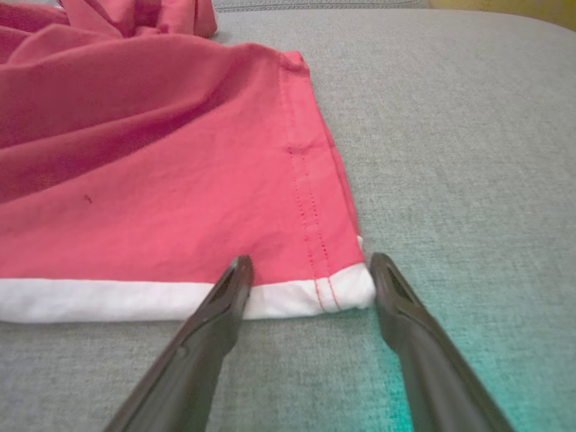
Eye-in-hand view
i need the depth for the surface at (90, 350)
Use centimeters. 9.3 centimeters, roughly.
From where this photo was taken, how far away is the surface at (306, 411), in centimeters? Its depth is about 8.1 centimeters.
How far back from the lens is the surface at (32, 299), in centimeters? It's roughly 9.9 centimeters from the lens.
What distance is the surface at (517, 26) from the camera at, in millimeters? It's about 279 millimeters away.
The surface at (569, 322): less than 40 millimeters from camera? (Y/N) N.
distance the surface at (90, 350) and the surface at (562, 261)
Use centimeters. Estimated: 17.1 centimeters.
